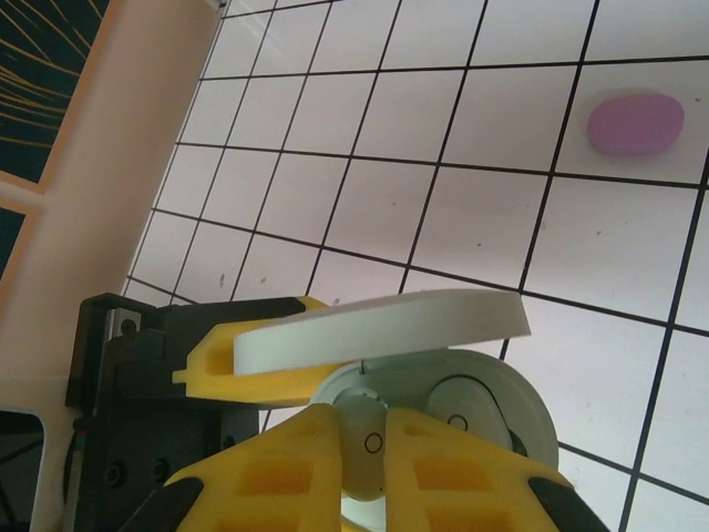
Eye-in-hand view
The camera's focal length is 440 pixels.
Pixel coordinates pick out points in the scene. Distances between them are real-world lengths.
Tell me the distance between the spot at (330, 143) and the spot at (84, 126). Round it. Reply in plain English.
About 36 centimetres apart.

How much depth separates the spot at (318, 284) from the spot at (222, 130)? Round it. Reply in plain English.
Close to 14 centimetres.

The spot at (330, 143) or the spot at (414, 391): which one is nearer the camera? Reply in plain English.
The nearer one is the spot at (414, 391).

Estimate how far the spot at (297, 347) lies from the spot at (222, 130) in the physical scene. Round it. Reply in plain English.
I'd say 56 centimetres.

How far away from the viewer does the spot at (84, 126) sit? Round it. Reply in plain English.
It's 59 centimetres away.

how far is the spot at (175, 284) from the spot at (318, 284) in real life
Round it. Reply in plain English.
The distance is about 22 centimetres.

